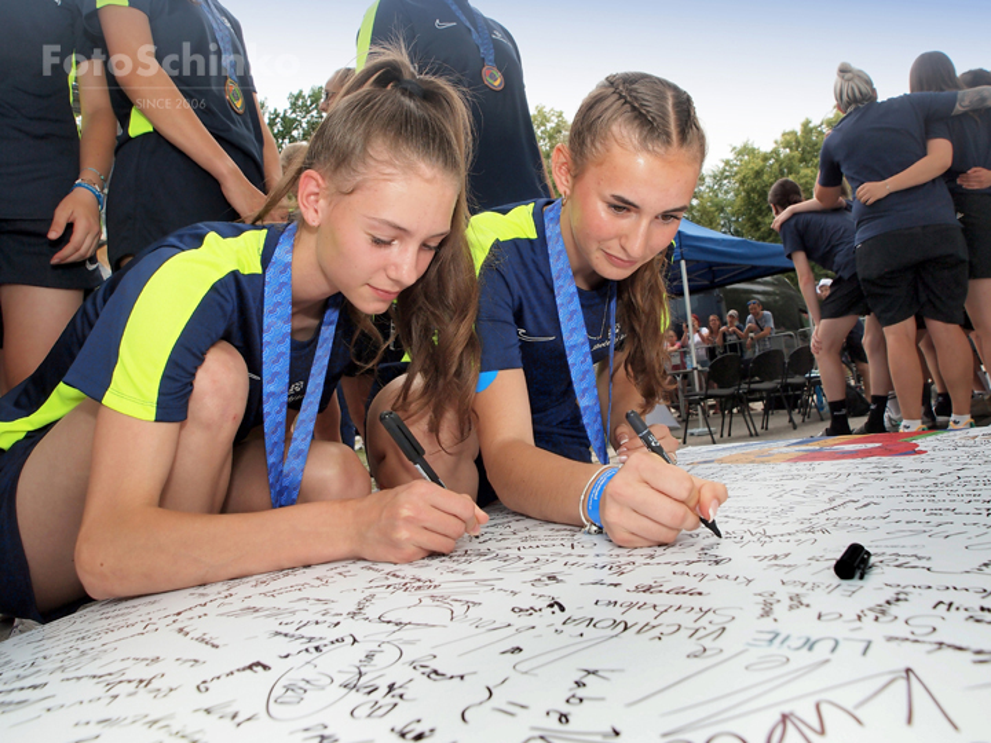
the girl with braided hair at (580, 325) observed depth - 4 ft
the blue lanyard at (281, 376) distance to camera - 4 ft
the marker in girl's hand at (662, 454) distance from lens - 4 ft
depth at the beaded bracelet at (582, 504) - 4 ft
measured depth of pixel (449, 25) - 6 ft
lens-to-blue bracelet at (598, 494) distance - 4 ft
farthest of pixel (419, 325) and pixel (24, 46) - pixel (24, 46)
